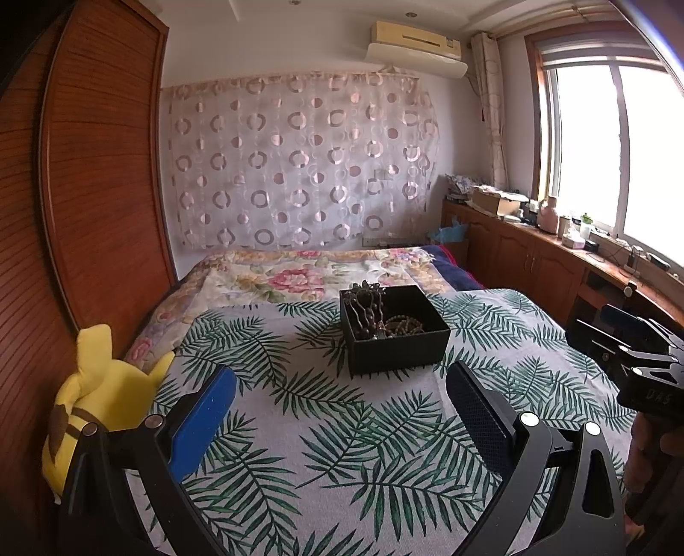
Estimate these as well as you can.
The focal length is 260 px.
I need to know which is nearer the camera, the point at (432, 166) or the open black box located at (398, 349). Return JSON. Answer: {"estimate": "open black box located at (398, 349)"}
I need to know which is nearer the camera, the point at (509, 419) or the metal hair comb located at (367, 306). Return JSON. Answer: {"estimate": "point at (509, 419)"}
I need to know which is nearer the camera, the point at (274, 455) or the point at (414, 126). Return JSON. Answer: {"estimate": "point at (274, 455)"}
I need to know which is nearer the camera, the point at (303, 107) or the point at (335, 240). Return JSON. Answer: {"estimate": "point at (303, 107)"}
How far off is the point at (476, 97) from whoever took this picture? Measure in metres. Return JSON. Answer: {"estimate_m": 1.75}
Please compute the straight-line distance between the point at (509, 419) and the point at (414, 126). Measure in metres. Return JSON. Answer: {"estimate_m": 2.36}
